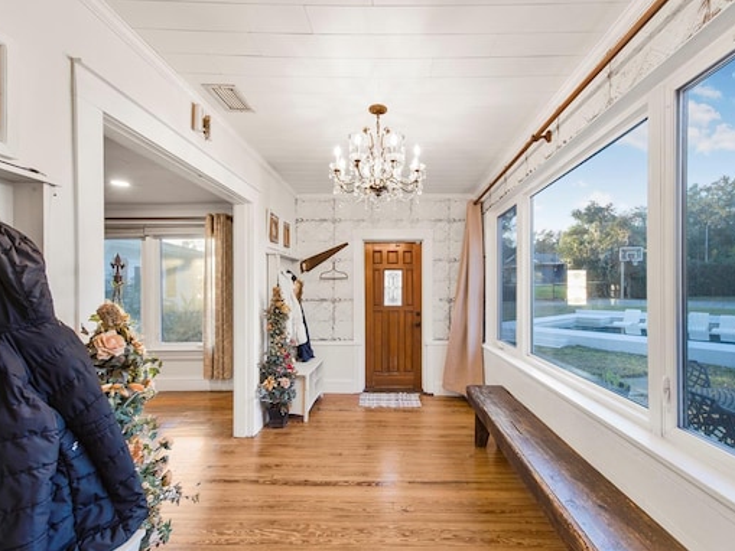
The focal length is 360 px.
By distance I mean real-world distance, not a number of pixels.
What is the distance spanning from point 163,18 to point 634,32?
197 cm

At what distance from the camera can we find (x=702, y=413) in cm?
122

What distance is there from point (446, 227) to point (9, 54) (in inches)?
152

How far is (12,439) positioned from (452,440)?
9.31 ft

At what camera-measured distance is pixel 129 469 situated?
1.13 m

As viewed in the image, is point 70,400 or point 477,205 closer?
point 70,400

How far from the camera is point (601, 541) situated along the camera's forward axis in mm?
1161

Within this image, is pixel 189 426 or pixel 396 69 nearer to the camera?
pixel 396 69

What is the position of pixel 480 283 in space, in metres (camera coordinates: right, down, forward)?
(1.33, 0.10, 4.01)

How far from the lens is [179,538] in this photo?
1.99m

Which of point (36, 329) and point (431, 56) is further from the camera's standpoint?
point (431, 56)

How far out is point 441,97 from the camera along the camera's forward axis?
85.6 inches

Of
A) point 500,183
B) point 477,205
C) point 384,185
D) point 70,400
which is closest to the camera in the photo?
point 70,400

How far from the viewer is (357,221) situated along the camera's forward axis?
4.53 m

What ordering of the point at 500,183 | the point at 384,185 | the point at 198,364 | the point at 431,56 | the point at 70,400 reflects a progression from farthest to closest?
the point at 198,364, the point at 500,183, the point at 384,185, the point at 431,56, the point at 70,400

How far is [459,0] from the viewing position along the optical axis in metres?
1.44

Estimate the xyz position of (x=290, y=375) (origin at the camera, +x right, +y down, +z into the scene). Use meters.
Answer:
(-0.71, 0.97, 3.48)

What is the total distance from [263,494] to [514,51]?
297cm

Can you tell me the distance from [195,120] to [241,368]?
204cm

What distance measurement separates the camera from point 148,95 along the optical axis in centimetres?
190

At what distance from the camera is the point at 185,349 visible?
196 inches

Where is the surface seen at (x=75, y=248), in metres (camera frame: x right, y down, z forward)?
(-1.08, -0.10, 1.44)

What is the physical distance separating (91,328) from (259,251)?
1.92 m
